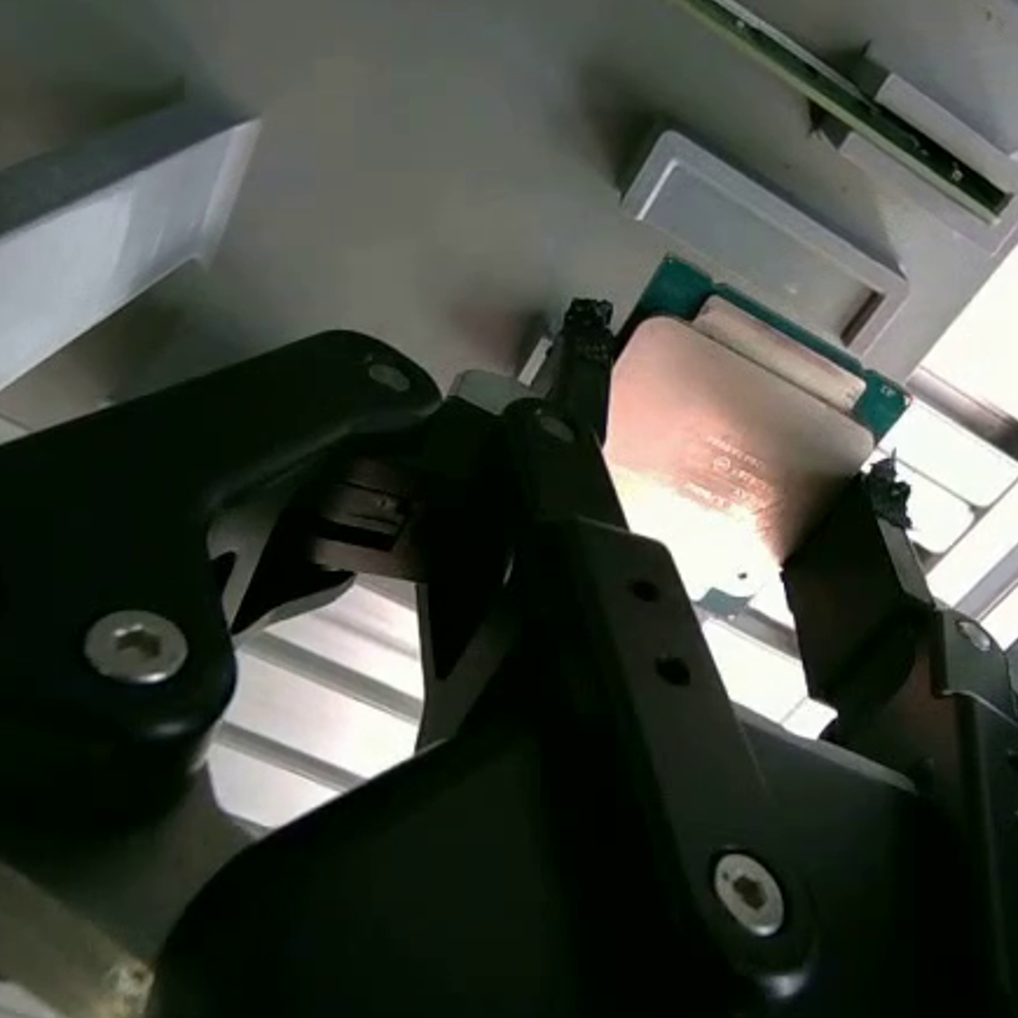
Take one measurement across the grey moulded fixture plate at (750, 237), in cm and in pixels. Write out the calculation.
Physical size ~ 5.8 cm
Opposite edges: (640, 168), (891, 323)
Size in the image = sqrt((891 - 640)**2 + (323 - 168)**2) = 295 px
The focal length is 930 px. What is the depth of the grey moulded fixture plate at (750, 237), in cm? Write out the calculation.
Distance = focal length * physical size / size in the image = 930 * 5.8 / 295 = 18.3 cm
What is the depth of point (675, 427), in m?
0.141
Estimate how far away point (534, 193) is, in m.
0.185
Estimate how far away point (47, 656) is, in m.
0.060
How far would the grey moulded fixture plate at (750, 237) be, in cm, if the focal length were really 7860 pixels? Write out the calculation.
Distance = focal length * physical size / size in the image = 7860 * 5.8 / 295 = 154.5 cm
